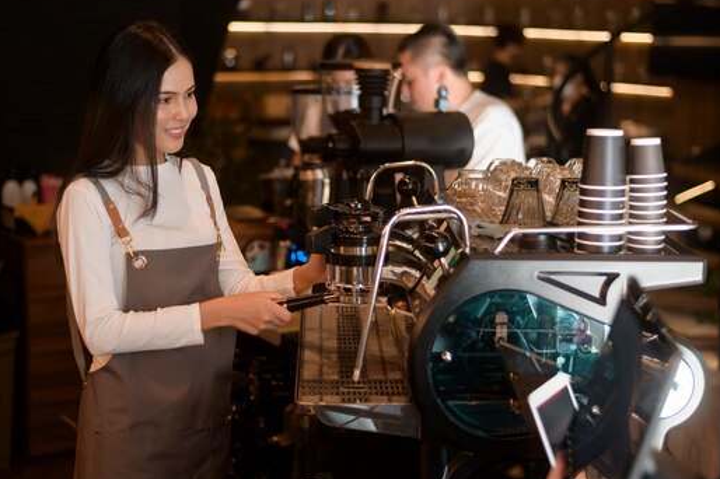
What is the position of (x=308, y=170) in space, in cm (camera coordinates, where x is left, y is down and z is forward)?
(17, -23, 415)

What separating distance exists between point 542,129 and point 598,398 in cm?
797

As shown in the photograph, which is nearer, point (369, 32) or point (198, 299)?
point (198, 299)

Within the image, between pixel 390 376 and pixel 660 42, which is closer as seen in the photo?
pixel 390 376

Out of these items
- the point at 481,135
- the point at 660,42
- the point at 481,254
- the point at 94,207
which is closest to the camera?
the point at 481,254

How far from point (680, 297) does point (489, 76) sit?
3041mm

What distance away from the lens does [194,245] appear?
9.19 ft

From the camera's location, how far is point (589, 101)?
8720 mm

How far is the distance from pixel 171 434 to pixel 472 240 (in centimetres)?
92

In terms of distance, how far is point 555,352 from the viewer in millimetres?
2195

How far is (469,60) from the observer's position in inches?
410

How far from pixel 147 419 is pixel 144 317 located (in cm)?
26

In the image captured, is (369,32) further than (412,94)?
Yes

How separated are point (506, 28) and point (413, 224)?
6575 mm

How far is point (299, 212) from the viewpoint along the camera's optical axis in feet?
13.7

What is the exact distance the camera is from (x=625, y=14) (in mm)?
9557

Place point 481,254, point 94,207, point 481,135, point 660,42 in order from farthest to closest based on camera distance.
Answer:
point 660,42, point 481,135, point 94,207, point 481,254

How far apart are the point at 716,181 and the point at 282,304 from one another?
5.88 m

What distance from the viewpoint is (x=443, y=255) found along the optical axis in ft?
7.48

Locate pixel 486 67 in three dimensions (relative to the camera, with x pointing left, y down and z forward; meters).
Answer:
(-0.97, -1.32, 9.50)

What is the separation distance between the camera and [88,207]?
2639mm

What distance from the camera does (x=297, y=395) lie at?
2298mm

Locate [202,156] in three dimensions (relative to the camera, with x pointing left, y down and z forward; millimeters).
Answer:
(894, -473, 7002)
